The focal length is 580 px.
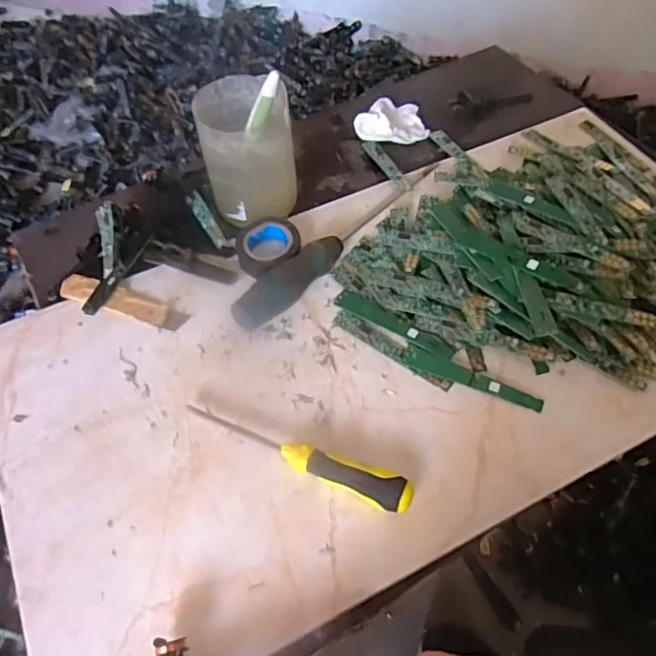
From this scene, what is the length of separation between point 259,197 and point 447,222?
15.2 cm

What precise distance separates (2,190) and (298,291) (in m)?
0.92

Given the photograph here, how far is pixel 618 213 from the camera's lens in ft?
1.45

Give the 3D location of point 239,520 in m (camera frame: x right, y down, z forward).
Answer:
(-0.054, 0.117, 0.351)

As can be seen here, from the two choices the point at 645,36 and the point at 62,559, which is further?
the point at 645,36

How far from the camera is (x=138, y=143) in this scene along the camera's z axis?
1.17 metres

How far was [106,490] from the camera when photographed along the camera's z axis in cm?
36.1

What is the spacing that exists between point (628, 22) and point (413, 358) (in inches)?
38.58

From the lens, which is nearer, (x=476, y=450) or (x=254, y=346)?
(x=476, y=450)

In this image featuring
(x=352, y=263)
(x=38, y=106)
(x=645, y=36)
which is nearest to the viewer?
(x=352, y=263)

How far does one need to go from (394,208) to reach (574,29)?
0.86m

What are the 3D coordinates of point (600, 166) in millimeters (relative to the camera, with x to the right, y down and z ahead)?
(236, -140, 501)

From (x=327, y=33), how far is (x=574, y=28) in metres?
0.50

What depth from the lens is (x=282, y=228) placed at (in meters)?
0.46

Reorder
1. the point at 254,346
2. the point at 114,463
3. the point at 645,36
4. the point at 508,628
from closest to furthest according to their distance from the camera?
the point at 114,463 < the point at 254,346 < the point at 508,628 < the point at 645,36

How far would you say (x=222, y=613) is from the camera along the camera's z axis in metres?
0.32

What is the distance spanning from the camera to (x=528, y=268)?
41.8cm

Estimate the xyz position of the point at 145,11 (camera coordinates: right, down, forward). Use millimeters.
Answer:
(-427, -739, 1352)

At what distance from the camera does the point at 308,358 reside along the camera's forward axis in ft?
1.36

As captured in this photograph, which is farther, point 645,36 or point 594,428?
point 645,36

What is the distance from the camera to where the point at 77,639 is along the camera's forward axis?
31.3 cm

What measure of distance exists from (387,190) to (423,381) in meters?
0.19

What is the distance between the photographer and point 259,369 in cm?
40.9
